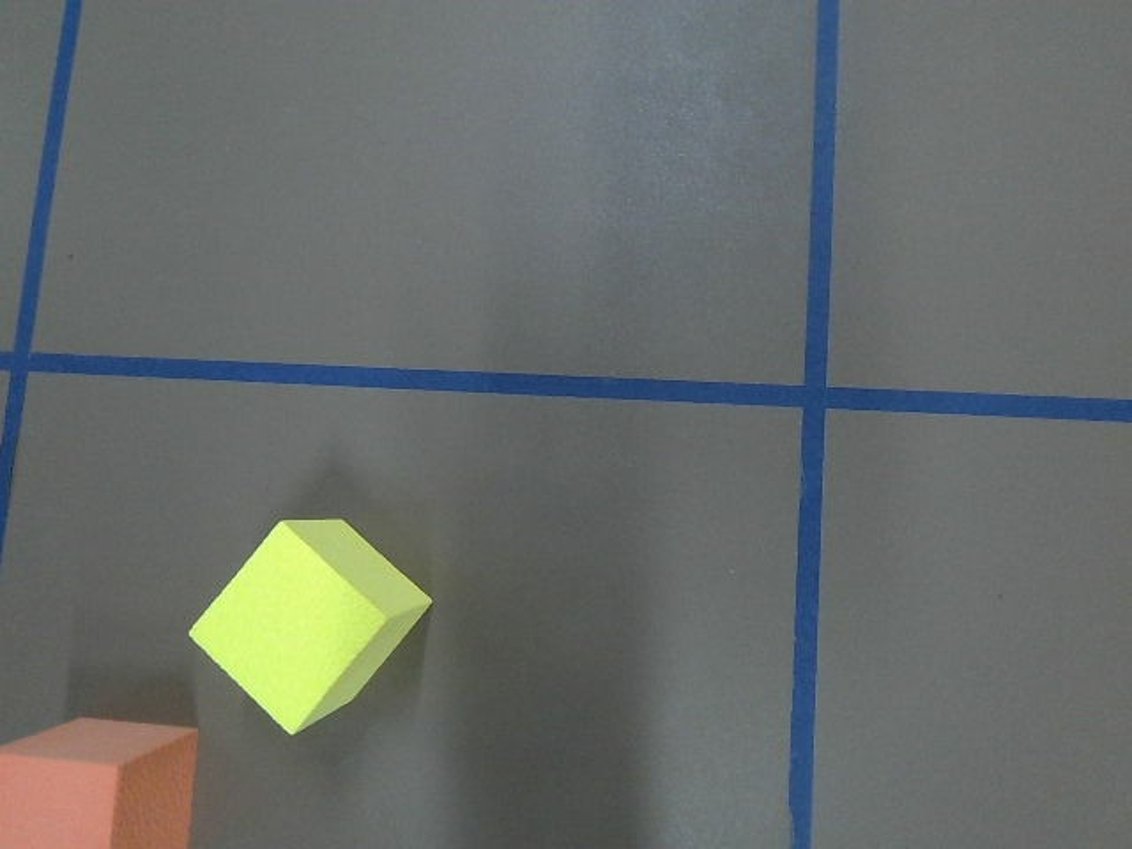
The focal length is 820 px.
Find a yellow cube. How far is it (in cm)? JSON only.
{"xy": [315, 609], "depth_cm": 32.6}
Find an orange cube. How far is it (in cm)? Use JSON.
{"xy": [89, 782], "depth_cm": 33.0}
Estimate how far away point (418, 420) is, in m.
0.394
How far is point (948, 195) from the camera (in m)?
0.376
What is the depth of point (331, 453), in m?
0.398
